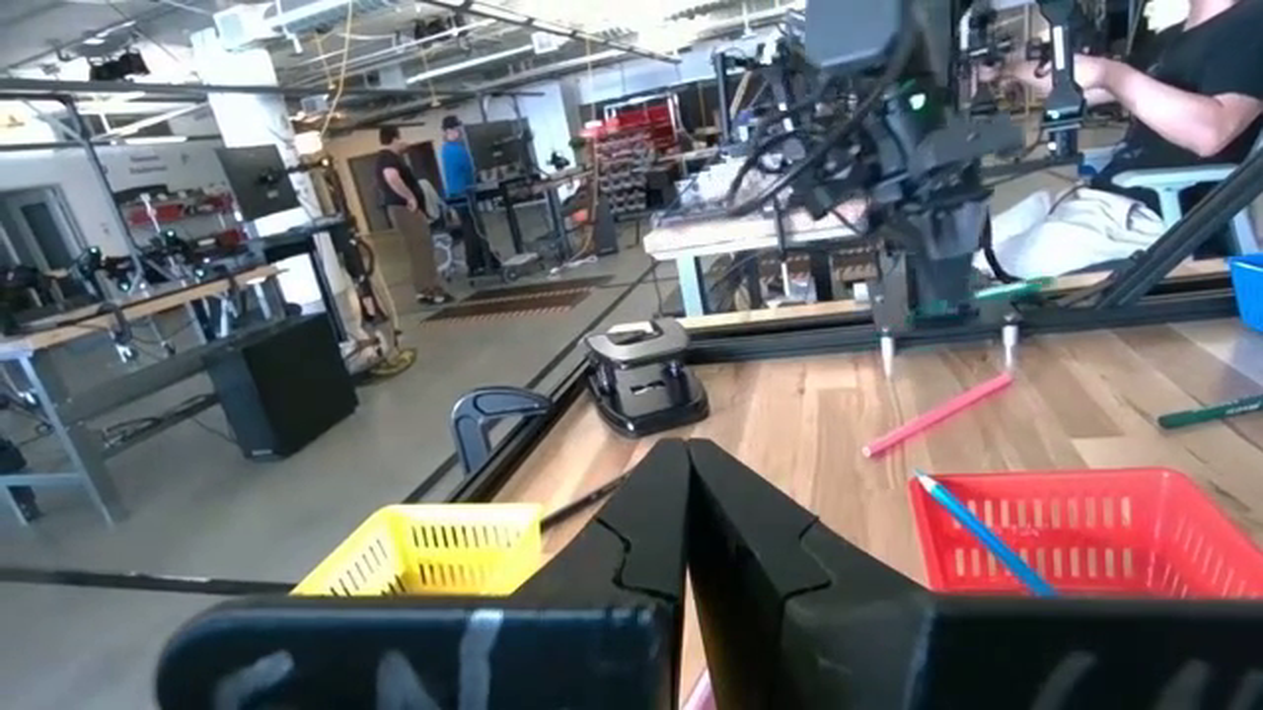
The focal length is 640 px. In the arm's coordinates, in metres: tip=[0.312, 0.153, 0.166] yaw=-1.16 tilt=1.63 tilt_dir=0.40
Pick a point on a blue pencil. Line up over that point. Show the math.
Blue pencil: at (936, 490)
Where the gripper would land: below the picture
Error right in the picture ~ 0.108 m
Error up in the picture ~ 0.173 m
Picture right, in the arm's axes = (cos(yaw), sin(yaw)) = (cos(-1.16), sin(-1.16)) = (0.399, -0.917)
Picture up, in the arm's axes = (-sin(yaw), cos(yaw)) = (0.917, 0.399)
Move = error right * picture right + error up * picture up = 0.108 * (0.399, -0.917) + 0.173 * (0.917, 0.399) = (0.202, -0.030) m
Target = tip + move = (0.312, 0.153) + (0.202, -0.030) = (0.514, 0.123) m
Length of the move = sqrt(0.202**2 + (-0.030)**2) = 0.204 m
Lined up already (within 0.02 m)? 0.204 >= 0.02, so no
